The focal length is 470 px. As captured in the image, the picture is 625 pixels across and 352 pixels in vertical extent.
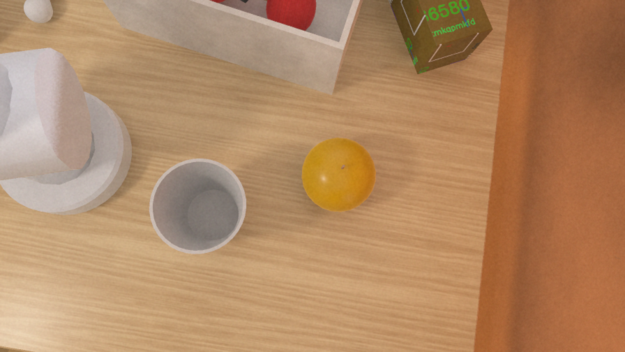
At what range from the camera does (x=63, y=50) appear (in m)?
0.545

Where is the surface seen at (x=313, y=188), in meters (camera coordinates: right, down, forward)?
(0.001, 0.013, 0.473)

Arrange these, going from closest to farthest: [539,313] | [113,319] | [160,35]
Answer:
[539,313], [113,319], [160,35]

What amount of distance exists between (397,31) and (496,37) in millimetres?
122

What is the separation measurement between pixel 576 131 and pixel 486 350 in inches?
10.51

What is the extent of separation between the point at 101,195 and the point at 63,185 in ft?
0.125

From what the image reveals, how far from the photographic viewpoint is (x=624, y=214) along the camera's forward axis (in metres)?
0.352

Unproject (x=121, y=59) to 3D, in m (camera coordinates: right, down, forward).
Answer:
(-0.222, -0.135, 0.546)

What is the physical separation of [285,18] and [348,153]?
168mm

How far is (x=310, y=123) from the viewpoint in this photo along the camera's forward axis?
1.784ft

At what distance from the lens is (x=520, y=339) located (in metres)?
0.469

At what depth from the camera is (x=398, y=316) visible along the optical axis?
510 millimetres

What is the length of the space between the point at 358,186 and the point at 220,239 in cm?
16.3

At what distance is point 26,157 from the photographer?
0.362m

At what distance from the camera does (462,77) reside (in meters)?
0.563

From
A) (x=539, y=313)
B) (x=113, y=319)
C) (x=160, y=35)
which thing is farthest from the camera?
(x=160, y=35)

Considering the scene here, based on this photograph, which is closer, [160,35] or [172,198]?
[172,198]

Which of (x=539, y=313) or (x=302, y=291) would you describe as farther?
(x=302, y=291)

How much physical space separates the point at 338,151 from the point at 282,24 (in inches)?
5.18

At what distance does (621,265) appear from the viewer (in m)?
0.346

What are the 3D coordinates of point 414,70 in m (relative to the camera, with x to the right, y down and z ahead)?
(0.122, -0.126, 0.562)

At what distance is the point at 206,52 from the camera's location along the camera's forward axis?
54.7 cm
